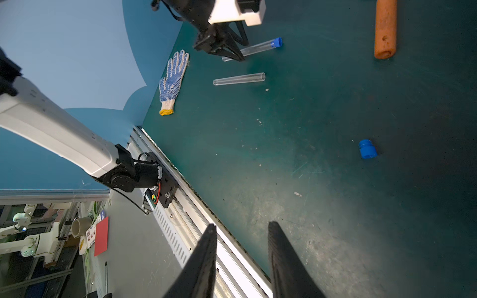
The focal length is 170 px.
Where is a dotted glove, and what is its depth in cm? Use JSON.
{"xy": [173, 79], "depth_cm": 57.0}
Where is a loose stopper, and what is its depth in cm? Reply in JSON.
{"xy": [367, 149], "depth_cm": 20.8}
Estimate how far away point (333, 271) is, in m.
0.214
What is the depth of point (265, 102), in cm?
33.5
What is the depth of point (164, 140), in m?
0.534
